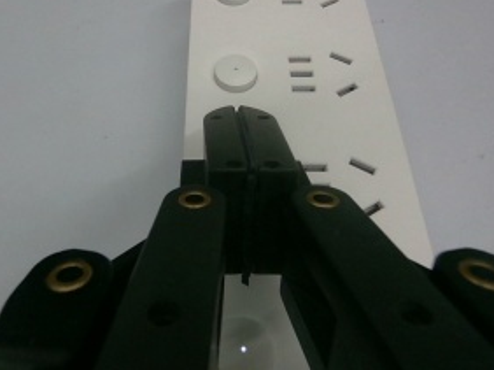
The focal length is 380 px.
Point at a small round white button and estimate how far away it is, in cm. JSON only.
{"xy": [233, 71], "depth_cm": 13.4}
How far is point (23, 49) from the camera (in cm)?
18.3
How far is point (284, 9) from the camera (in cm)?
15.0
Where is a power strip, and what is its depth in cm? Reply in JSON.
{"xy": [286, 56], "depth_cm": 13.9}
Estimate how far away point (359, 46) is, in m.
0.139
